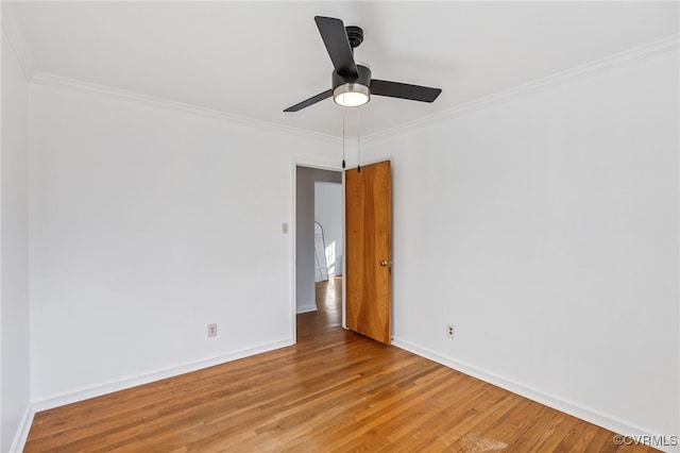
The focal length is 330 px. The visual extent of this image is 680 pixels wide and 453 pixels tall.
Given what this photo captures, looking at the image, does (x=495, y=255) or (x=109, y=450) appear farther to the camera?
(x=495, y=255)

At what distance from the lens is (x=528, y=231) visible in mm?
2547

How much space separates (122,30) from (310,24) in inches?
41.1

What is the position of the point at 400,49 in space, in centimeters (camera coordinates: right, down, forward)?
(37, -108, 202)

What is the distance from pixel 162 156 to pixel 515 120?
2.96m

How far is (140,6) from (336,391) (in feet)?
9.10

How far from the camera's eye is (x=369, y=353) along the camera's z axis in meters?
3.41

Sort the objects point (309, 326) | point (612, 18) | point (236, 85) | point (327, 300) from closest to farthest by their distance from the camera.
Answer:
point (612, 18), point (236, 85), point (309, 326), point (327, 300)

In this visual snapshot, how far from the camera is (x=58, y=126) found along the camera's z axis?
2.42 metres

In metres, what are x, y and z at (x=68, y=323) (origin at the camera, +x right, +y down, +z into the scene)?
(-2.03, 0.73, 2.46)

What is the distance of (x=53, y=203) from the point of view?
2.39 meters

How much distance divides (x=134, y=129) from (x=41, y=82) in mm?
607

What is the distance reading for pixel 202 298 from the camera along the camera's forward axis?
3.07 meters

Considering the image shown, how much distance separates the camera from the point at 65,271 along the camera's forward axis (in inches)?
95.8

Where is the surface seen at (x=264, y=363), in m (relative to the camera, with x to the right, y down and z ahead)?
(-0.73, 1.32, 3.18)

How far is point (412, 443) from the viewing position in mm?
2004

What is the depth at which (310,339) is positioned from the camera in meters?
3.82

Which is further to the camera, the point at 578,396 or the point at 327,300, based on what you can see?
the point at 327,300

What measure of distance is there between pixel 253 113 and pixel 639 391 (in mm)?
3577

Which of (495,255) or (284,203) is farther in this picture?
(284,203)

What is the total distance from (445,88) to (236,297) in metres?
2.67

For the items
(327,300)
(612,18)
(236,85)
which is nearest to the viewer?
(612,18)

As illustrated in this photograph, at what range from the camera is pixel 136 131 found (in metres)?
2.72
